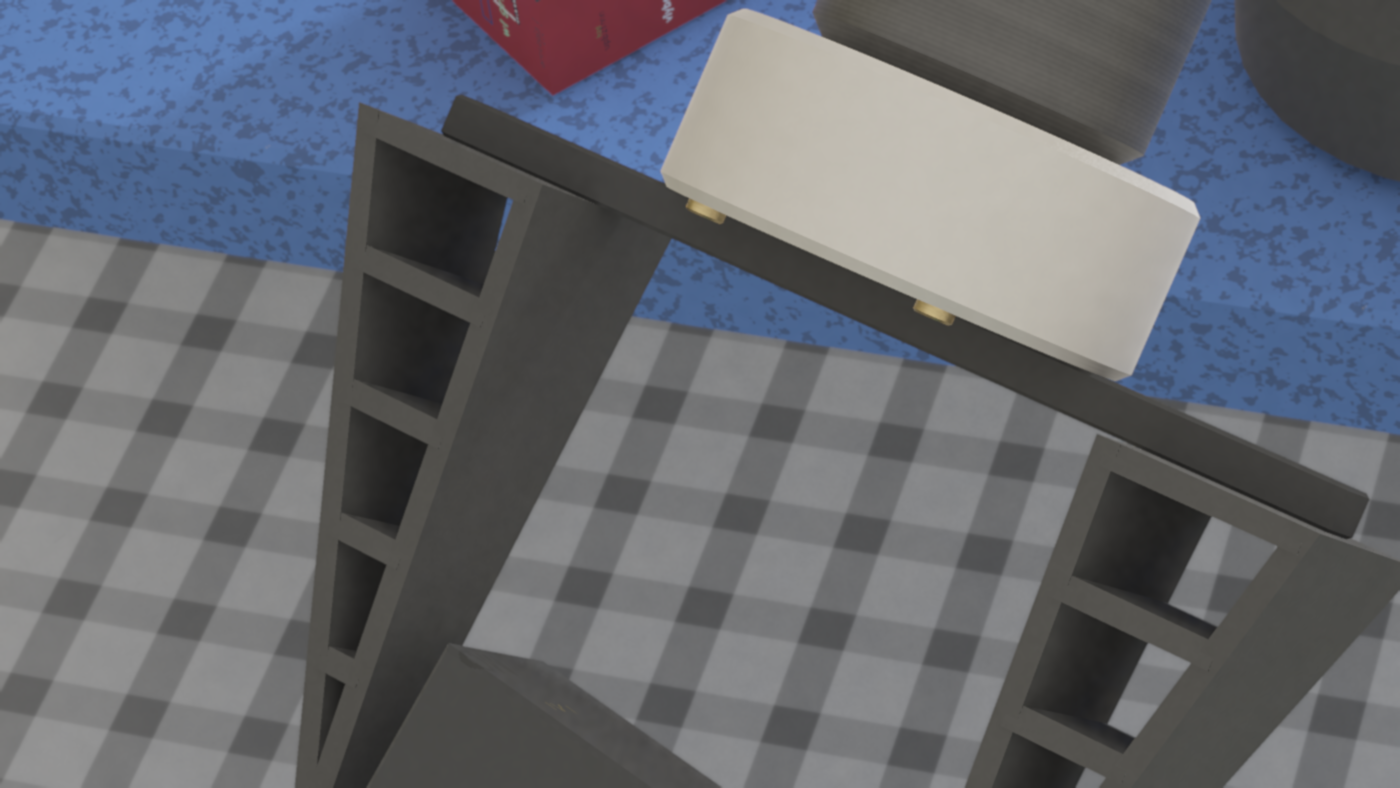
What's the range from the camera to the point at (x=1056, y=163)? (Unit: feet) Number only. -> 1.7
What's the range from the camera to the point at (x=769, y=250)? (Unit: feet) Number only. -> 1.8
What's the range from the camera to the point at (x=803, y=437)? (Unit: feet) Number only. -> 6.1
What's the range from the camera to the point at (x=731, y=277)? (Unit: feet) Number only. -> 2.6
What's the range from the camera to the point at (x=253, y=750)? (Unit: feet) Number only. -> 5.8
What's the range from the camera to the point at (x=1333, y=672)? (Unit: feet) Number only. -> 5.7
